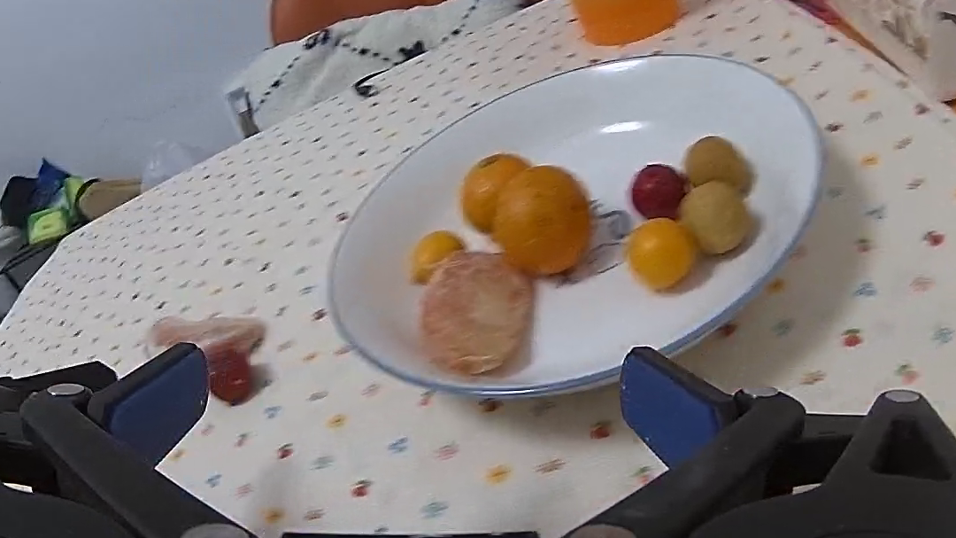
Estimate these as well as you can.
1. gripper aperture needed for the small orange fruit near x=542, y=228?
Somewhere near 0.039 m.
2. Checking: how far is the white plate near x=605, y=120 from the small orange fruit near x=542, y=228?
0.101 m
3. What's the camera's distance to the small dark red fruit near x=659, y=188?
Estimated at 0.251 m.
4. i need the depth for the white plate
Around 0.321 m.
